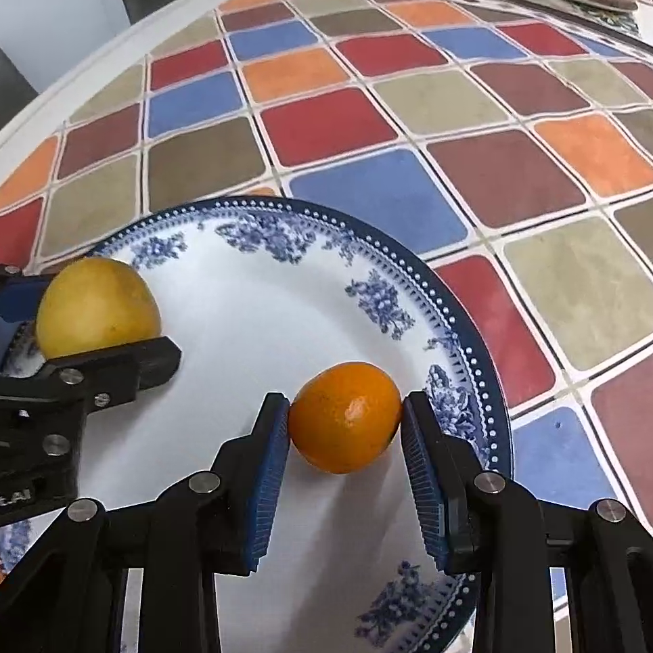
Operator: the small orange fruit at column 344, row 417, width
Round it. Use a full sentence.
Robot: The real width of the small orange fruit at column 344, row 417 is roughly 3 centimetres.
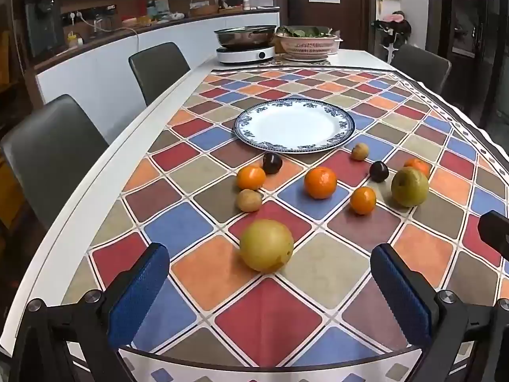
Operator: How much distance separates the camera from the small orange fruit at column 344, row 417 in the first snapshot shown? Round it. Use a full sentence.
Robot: The depth of the small orange fruit at column 344, row 417 in the first snapshot shown is 10 centimetres.
